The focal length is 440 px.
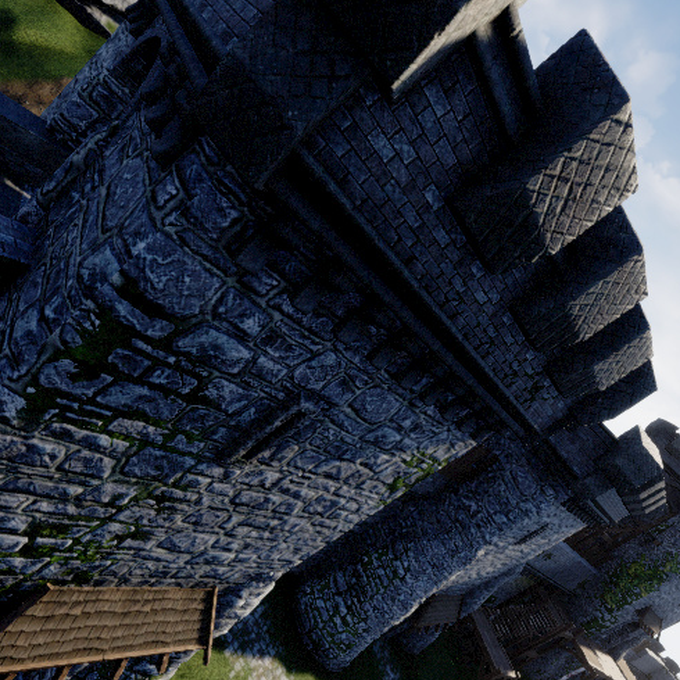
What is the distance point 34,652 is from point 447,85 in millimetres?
11455

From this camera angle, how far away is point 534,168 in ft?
14.0

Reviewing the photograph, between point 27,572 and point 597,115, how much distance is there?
10.7 m

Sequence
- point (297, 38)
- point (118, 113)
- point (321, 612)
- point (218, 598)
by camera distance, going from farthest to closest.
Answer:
point (321, 612), point (218, 598), point (118, 113), point (297, 38)

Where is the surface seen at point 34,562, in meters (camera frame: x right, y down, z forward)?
(-5.27, 3.80, 7.77)

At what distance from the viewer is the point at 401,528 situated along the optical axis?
871 inches

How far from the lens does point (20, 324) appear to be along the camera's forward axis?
5216 mm

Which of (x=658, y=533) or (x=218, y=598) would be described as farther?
(x=658, y=533)

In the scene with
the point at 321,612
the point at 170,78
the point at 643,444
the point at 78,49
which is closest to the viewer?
the point at 170,78

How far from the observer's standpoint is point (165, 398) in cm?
609

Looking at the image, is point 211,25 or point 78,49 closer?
point 211,25

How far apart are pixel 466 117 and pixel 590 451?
1837cm

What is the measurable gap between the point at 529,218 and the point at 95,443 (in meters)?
6.25

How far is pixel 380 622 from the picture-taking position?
21.0 meters

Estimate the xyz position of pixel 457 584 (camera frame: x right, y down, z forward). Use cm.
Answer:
(612, 1275, 2422)

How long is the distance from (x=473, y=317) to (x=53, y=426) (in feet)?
19.3

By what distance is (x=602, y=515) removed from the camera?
76.9 feet

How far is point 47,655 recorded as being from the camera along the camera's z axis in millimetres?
8755

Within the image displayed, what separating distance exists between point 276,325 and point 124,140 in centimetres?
344

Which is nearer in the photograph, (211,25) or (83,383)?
(211,25)

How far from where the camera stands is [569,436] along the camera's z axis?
19312mm

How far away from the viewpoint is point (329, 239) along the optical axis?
464cm

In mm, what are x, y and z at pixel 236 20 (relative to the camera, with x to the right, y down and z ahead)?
(-1007, -3117, 4120)
